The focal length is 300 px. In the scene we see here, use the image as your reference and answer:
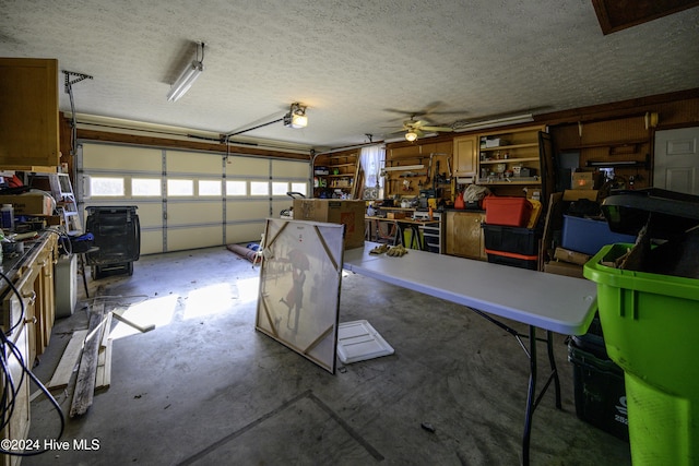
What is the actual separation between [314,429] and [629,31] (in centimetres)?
394

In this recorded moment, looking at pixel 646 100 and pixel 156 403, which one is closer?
pixel 156 403

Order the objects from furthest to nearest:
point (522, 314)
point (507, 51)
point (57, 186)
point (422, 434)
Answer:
1. point (57, 186)
2. point (507, 51)
3. point (422, 434)
4. point (522, 314)

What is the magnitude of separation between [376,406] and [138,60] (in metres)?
4.01

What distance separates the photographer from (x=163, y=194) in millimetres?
6754

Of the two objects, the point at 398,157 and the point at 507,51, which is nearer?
the point at 507,51

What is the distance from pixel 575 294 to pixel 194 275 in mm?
5141

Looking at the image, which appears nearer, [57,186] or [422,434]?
[422,434]

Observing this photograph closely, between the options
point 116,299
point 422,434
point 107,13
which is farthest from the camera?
point 116,299

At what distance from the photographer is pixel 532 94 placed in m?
4.27

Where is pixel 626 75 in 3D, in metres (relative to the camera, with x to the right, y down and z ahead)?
(3.27, -1.86, 3.58)

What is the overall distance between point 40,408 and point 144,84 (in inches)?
147

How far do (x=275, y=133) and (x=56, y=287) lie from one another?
5.17m

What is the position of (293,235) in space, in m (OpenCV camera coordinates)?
(-0.50, 0.02, 2.70)

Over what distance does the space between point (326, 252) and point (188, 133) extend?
6225 mm

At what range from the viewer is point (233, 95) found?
4.38 meters

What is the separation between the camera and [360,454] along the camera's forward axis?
1584mm

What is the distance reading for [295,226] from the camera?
105 inches

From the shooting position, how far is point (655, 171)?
4395 millimetres

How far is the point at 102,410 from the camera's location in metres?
1.88

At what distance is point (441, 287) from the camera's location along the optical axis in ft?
5.49

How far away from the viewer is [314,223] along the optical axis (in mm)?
2471

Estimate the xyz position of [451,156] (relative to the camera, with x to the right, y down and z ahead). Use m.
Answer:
(2.26, -1.69, 6.71)
